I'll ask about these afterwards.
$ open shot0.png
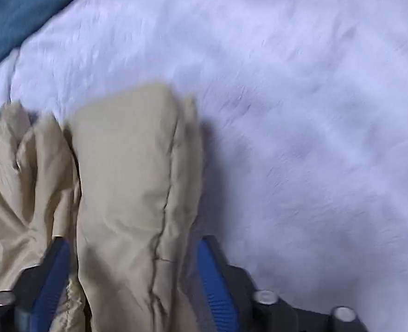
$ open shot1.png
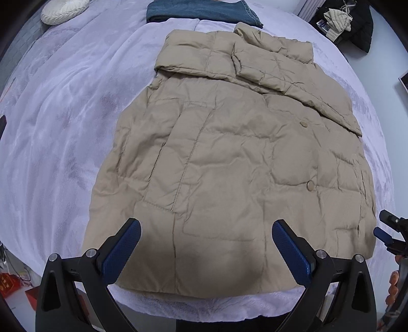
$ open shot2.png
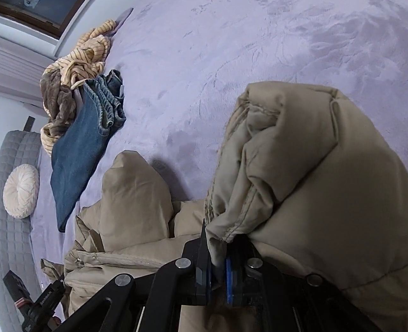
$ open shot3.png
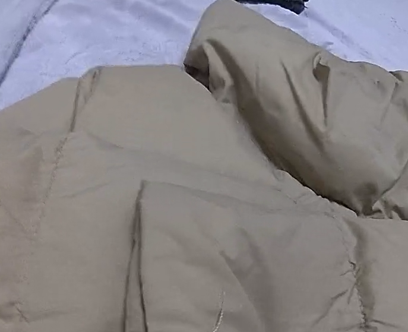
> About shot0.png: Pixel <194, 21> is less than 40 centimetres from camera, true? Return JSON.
{"value": true}
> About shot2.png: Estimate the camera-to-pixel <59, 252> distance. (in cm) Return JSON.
{"value_cm": 47.0}
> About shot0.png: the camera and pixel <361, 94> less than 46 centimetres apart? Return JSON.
{"value": true}
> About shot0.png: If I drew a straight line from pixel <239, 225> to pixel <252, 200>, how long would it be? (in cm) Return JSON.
{"value_cm": 2.1}
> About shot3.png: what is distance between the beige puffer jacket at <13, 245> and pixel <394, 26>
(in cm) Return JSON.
{"value_cm": 63.7}
